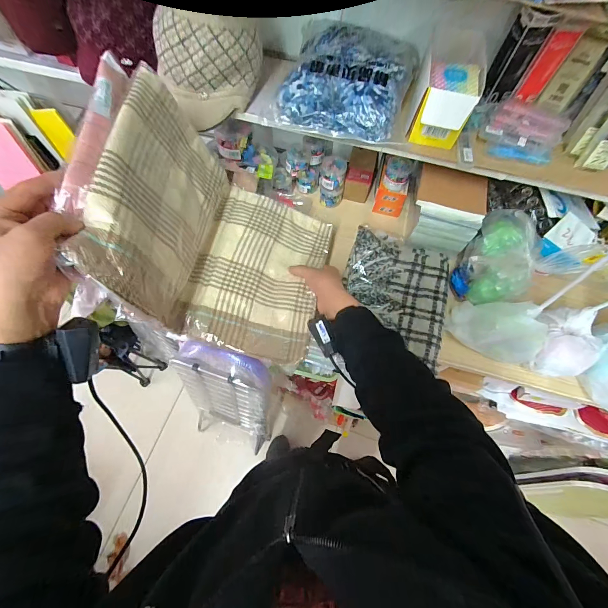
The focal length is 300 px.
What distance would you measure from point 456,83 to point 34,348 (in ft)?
2.318

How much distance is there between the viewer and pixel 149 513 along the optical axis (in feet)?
4.346

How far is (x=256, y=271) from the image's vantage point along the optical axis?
1.977ft

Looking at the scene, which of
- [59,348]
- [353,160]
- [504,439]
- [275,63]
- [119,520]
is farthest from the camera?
[119,520]

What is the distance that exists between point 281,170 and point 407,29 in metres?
0.378

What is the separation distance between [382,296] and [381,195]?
28.3cm

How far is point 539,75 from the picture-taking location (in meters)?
0.557

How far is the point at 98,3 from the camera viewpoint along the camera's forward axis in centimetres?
52.2

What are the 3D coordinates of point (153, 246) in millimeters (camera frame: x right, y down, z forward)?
(-211, -81, 420)

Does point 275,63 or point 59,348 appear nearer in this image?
point 59,348

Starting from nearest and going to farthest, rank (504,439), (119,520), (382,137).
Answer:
(382,137)
(504,439)
(119,520)

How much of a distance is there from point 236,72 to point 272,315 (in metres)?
0.460

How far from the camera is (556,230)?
611 millimetres

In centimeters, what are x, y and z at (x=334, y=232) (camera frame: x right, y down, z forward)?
(8.0, -18.5, 78.0)

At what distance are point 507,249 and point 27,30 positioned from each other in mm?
1004

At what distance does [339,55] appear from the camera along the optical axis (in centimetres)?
53.4

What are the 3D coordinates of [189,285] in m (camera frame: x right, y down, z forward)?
(-0.215, -0.034, 0.563)

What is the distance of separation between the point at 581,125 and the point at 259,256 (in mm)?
656

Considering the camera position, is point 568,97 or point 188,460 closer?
point 568,97

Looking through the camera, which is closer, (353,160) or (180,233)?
(180,233)

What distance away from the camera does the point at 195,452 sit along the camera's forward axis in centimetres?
148.6

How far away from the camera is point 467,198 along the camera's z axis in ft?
2.116

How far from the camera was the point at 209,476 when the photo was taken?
147.2 cm
